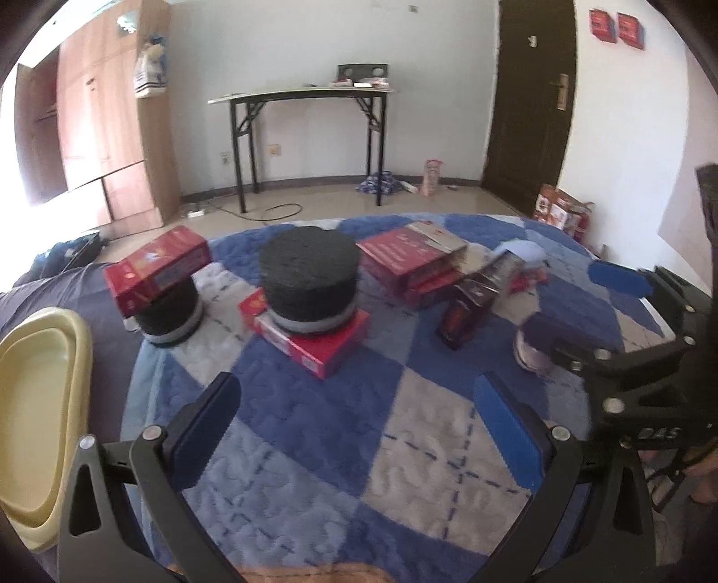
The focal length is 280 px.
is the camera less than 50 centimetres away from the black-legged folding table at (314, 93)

nope

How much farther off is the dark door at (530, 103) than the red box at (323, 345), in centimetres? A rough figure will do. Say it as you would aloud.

one hundred seven centimetres

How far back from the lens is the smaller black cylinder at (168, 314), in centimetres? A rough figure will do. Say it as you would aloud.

eighteen centimetres

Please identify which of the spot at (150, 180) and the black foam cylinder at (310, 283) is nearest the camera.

the black foam cylinder at (310, 283)

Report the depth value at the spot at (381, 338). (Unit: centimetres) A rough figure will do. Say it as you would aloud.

twenty-one centimetres

